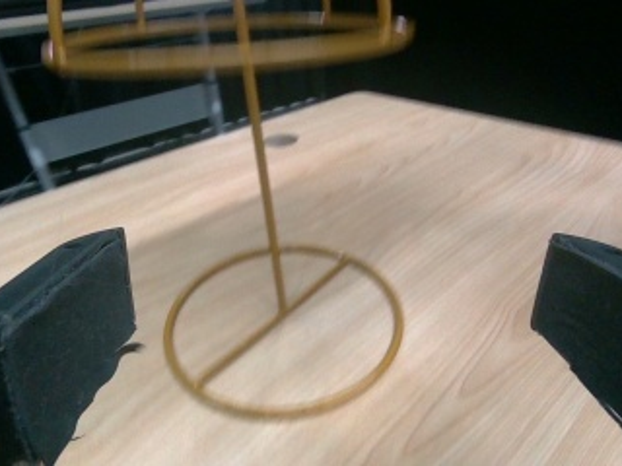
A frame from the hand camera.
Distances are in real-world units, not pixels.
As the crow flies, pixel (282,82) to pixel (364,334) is 253.8 cm.
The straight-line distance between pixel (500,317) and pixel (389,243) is 10.8 cm.
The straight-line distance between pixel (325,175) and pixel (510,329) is 26.8 cm.
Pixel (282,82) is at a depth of 259.8 cm.
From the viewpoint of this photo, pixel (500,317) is 28.1 cm away.
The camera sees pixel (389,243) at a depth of 36.0 cm.
